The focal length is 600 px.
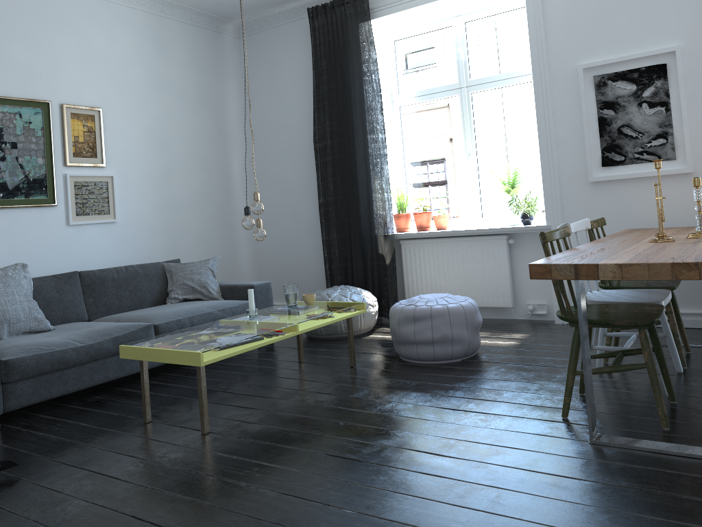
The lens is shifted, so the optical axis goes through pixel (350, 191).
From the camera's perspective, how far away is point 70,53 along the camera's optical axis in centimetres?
490

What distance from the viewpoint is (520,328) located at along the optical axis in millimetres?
4630

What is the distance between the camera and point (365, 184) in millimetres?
5506

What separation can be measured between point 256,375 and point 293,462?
1.50m

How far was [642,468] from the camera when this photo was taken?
2119 millimetres

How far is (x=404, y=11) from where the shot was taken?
542cm

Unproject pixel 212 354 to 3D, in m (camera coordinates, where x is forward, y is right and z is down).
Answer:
(2.89, -0.66, 0.78)

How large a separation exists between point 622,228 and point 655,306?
1.82 m

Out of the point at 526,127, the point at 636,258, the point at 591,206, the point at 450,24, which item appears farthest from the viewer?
the point at 450,24

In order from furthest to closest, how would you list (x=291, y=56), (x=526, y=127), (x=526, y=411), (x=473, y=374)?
(x=291, y=56)
(x=526, y=127)
(x=473, y=374)
(x=526, y=411)

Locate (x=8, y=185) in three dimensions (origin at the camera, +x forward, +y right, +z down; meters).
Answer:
(4.40, -2.49, -0.04)

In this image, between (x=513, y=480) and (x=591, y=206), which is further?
(x=591, y=206)

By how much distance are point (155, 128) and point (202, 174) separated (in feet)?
2.19

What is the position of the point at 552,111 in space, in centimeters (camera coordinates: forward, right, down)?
(471, 157, -62)

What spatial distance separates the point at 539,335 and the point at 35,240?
3.78 m

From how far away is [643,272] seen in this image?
2.17m

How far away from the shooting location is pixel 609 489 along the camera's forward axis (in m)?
1.99

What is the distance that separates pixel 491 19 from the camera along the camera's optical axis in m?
5.49

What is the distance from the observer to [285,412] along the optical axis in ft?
10.00

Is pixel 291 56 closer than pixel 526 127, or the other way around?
pixel 526 127

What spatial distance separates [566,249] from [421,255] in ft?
8.04

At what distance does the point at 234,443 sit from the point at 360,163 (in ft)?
10.6

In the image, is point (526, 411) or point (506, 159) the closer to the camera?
point (526, 411)
